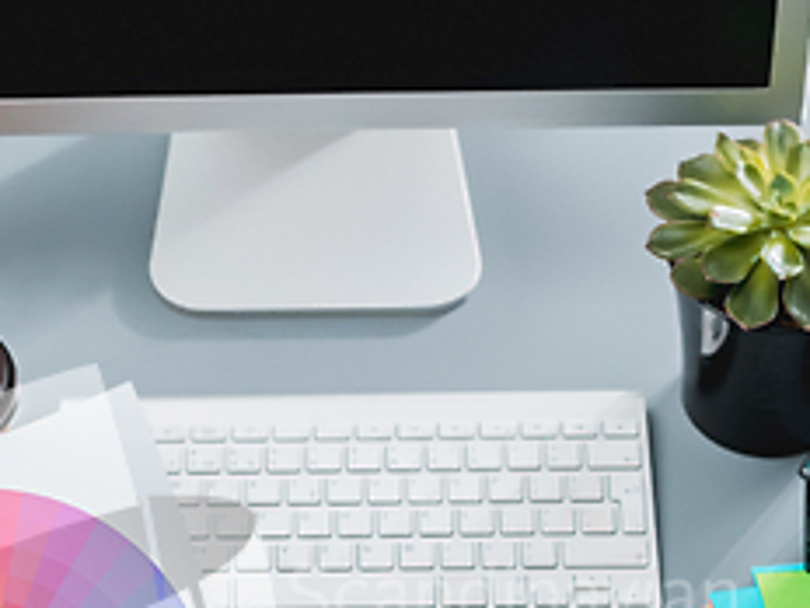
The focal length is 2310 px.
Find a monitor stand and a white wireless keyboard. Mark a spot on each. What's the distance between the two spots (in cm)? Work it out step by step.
Monitor stand: at (315, 221), depth ≈ 122.4 cm
White wireless keyboard: at (417, 504), depth ≈ 113.1 cm
Difference across the image ≈ 16.1 cm
Depth difference = 122.4 − 113.1 = 9.3 cm
Total distance = √(difference across the image² + depth difference²) = √(16.1² + 9.3²) = 18.6 cm
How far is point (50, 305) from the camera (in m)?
1.23
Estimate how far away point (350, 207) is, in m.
1.23
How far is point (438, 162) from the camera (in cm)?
123.5
